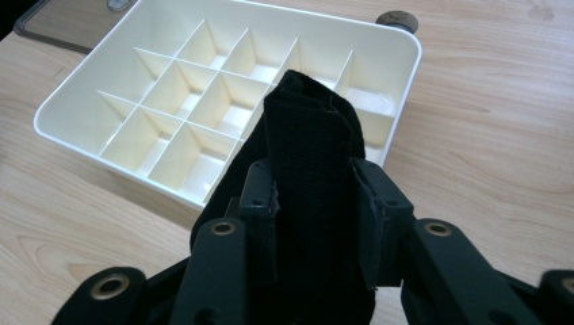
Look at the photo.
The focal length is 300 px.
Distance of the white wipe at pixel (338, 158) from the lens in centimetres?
not in this picture
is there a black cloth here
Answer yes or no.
yes
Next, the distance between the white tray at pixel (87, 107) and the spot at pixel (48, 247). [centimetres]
14.1
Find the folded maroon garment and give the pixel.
no folded maroon garment in view
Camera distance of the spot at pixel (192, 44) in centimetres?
32.5
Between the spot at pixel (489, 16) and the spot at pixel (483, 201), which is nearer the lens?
spot at pixel (483, 201)
